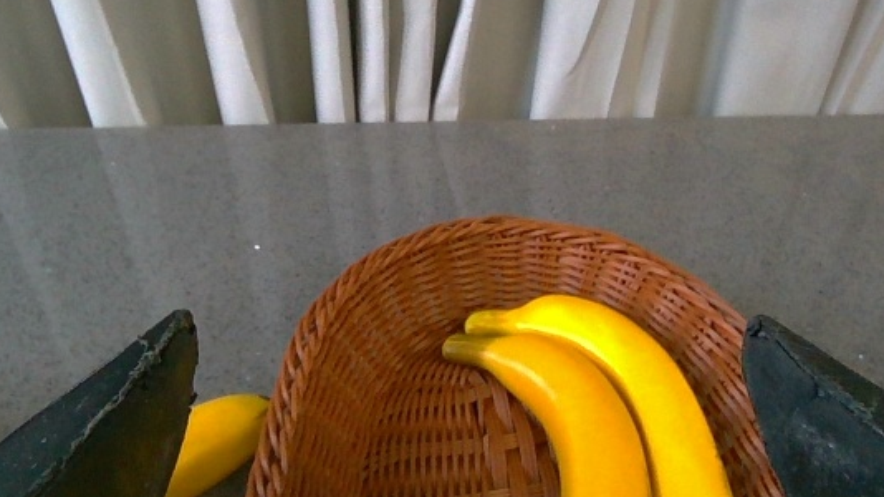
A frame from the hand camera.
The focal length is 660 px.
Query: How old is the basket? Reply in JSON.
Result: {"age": null, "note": "can't tell from the photo"}
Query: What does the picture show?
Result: Two yellow bananas lie in a brown woven basket on a grey speckled surface, with another yellow object beside it, dark gripper fingers at the sides and pale curtains behind.
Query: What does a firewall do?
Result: Filters network traffic.
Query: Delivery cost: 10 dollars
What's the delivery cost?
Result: The delivery cost is 10 dollars.
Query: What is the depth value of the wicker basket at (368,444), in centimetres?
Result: Roughly 34.3 cm
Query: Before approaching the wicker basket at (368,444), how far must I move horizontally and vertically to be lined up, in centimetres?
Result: Left: 3.3 cm / down: 21.9 cm
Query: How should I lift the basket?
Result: Grip the rim and keep it level.
